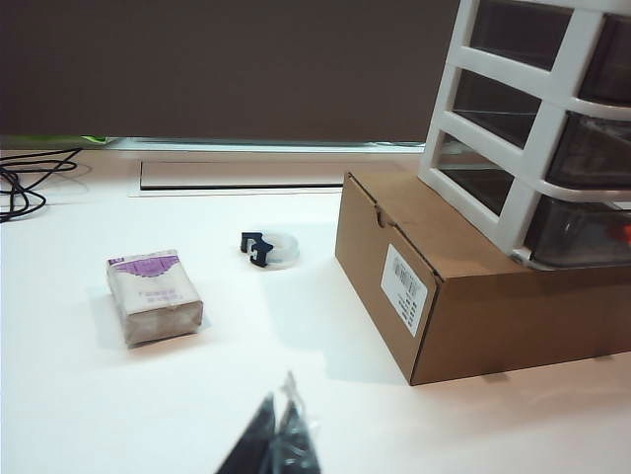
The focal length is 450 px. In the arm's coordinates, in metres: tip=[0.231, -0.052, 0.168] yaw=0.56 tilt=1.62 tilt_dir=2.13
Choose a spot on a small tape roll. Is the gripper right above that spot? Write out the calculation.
Small tape roll: at (271, 248)
Going straight down, the gripper lands: below the image
Error right in the image: about -0.033 m
Error up in the image: about 0.310 m
Image right, in the arm's axes = (cos(yaw), sin(yaw)) = (cos(0.56), sin(0.56)) = (0.847, 0.531)
Image up, in the arm's axes = (-sin(yaw), cos(yaw)) = (-0.531, 0.847)
Move = error right * image right + error up * image up = -0.033 * (0.847, 0.531) + 0.310 * (-0.531, 0.847) = (-0.193, 0.245) m
New position = tip + move = (0.231, -0.052) + (-0.193, 0.245) = (0.038, 0.193) m
Distance to move = sqrt((-0.193)^2 + 0.245^2) = 0.312 m
Lined up (within 0.02 m)? 0.312 >= 0.02, so no
